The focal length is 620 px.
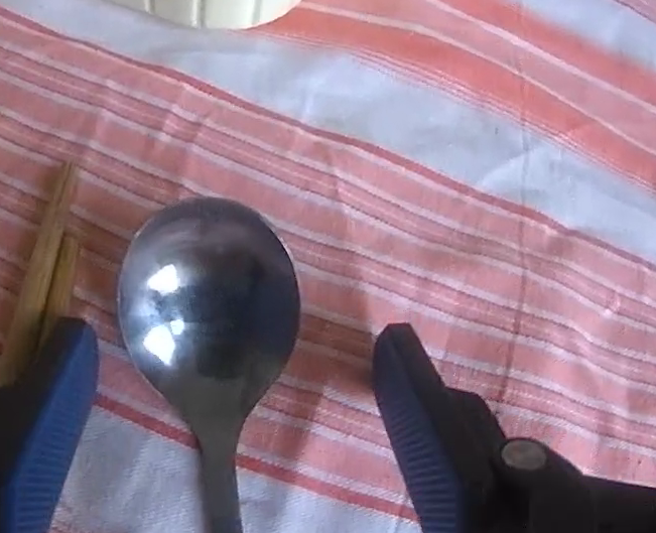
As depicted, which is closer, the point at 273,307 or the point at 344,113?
the point at 273,307

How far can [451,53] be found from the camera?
170 mm

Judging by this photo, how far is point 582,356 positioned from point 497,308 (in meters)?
0.03

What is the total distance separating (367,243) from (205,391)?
0.05 metres

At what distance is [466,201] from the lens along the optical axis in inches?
5.95

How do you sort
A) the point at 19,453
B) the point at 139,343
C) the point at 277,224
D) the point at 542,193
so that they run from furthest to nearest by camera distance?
the point at 542,193
the point at 277,224
the point at 139,343
the point at 19,453

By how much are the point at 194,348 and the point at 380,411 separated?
39mm

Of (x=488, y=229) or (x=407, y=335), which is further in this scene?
(x=488, y=229)

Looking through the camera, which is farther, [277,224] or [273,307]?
[277,224]

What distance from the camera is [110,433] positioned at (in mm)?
111

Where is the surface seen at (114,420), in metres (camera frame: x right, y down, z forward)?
(-0.040, 0.031, 0.113)

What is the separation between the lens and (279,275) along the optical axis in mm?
114

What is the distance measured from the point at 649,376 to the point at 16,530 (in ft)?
0.47

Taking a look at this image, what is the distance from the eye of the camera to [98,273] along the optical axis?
0.402ft

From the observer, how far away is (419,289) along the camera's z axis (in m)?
0.14

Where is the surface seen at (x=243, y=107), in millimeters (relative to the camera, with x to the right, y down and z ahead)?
(-21, -39, 148)

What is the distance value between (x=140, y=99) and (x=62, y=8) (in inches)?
1.62

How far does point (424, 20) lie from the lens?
174 mm

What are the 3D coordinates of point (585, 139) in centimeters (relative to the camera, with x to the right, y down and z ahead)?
(7.7, -3.4, 16.9)

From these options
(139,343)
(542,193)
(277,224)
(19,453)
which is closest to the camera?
(19,453)

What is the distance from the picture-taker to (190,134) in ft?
0.46

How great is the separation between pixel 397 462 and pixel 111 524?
0.178 feet

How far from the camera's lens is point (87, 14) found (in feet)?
0.49
